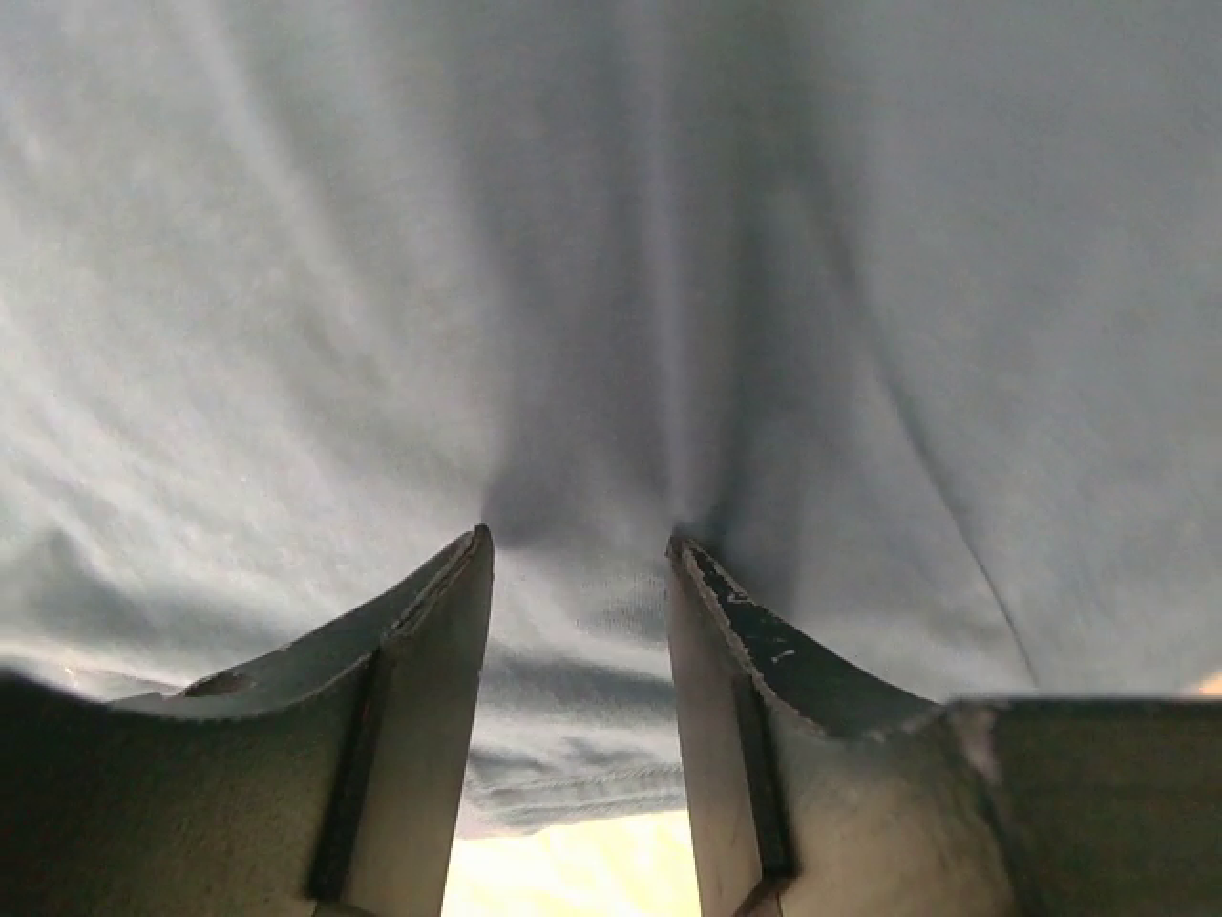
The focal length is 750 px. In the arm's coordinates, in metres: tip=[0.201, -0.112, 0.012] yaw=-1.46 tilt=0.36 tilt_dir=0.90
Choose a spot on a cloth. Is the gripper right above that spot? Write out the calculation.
Cloth: at (829, 287)
Going straight down, the gripper lands at: (586, 534)
Offset right in the picture ≈ 0.039 m
Offset up in the picture ≈ 0.057 m
Picture right, in the arm's axes = (cos(yaw), sin(yaw)) = (cos(-1.46), sin(-1.46)) = (0.111, -0.994)
Picture up, in the arm's axes = (-sin(yaw), cos(yaw)) = (0.994, 0.111)
Move = offset right · picture right + offset up · picture up = 0.039 · (0.111, -0.994) + 0.057 · (0.994, 0.111) = (0.061, -0.032) m
Goal = tip + move = (0.201, -0.112) + (0.061, -0.032) = (0.262, -0.144) m
Length of the move = √(0.061² + (-0.032)²) = 0.069 m
Lined up (within 0.02 m)? 0.069 ≥ 0.02, so no
